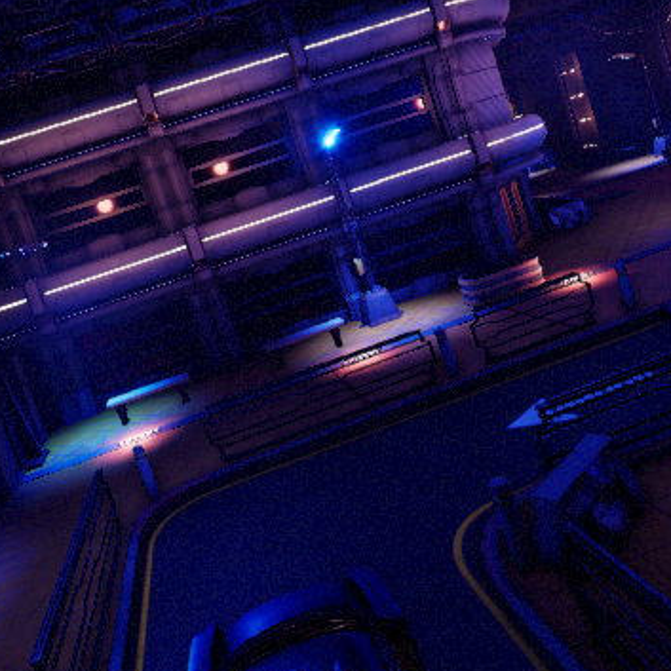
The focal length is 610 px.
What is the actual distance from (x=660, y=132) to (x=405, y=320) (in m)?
27.0

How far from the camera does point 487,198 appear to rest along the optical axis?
69.5 feet

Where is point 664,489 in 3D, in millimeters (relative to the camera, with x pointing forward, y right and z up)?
(8583, 3971, -1791)

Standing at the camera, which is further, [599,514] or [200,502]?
[200,502]

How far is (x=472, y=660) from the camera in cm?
712

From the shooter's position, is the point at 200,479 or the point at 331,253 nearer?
the point at 200,479

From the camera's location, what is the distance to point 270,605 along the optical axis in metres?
6.46

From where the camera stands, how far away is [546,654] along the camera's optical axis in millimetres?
6875

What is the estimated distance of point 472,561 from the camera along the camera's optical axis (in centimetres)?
853

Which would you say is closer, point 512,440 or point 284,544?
point 284,544

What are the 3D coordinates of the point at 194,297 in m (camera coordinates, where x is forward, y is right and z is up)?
(19.20, -4.58, 1.29)

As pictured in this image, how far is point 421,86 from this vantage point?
20332 mm

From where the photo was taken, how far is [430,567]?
28.3ft

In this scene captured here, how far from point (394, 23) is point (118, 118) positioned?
9.19 m

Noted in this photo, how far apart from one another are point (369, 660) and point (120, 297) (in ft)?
50.8

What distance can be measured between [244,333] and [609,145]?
3150cm

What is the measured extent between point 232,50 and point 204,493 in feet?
44.9

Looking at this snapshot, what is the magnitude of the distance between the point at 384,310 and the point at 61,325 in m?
10.1

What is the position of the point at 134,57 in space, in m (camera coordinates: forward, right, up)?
(17.43, -6.33, 8.75)

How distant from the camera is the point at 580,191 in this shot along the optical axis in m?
32.2

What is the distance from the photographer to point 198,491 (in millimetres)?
12478

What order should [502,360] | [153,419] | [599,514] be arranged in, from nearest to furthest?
[599,514] → [502,360] → [153,419]

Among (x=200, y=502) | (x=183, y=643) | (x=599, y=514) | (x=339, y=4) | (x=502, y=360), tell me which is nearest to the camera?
(x=599, y=514)
